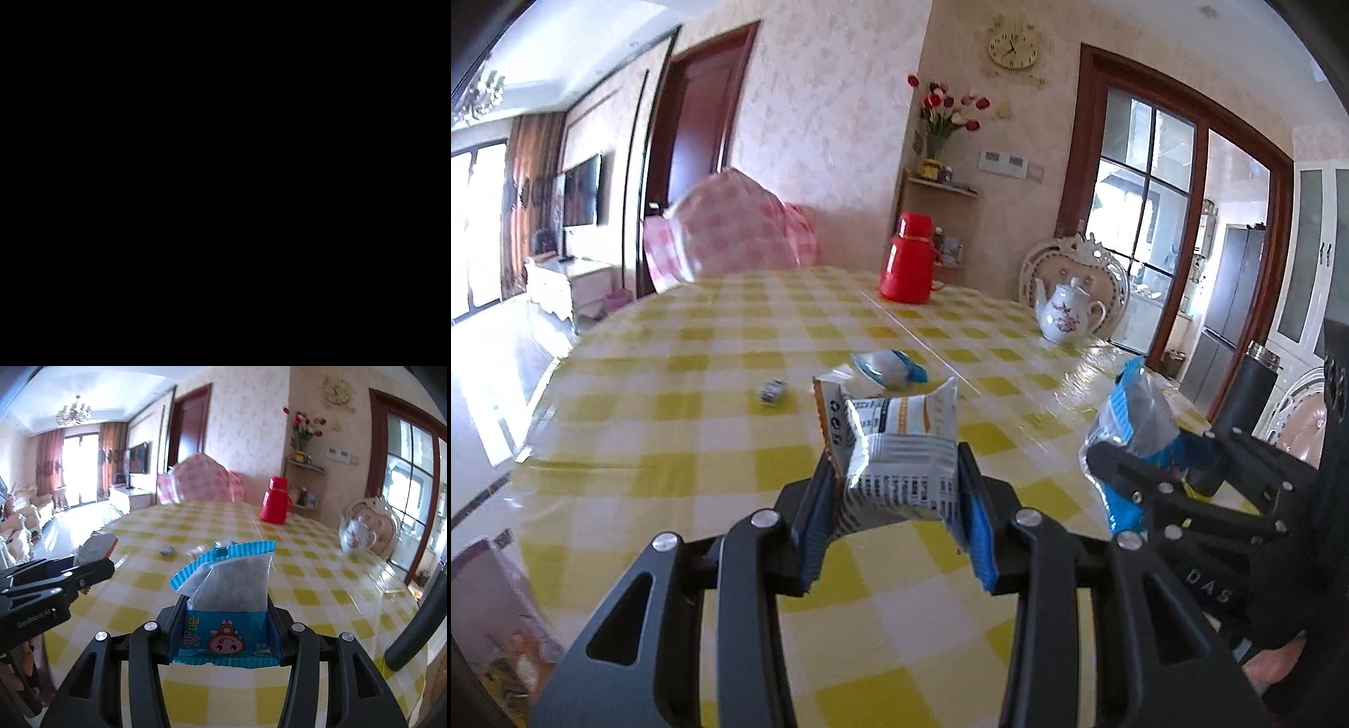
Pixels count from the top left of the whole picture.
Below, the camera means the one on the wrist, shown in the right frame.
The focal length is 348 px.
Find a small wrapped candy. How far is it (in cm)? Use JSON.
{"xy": [773, 391], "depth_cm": 38.0}
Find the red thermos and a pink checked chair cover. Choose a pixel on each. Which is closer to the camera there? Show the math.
Red thermos: at (909, 257), depth ≈ 84.5 cm
Pink checked chair cover: at (731, 236), depth ≈ 116.9 cm
Depths: 84.5 < 116.9
Answer: red thermos
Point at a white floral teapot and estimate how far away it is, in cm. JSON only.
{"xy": [1066, 317], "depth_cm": 76.6}
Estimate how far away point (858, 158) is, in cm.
132.2
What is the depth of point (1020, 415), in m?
0.458
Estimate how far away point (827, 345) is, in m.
0.561
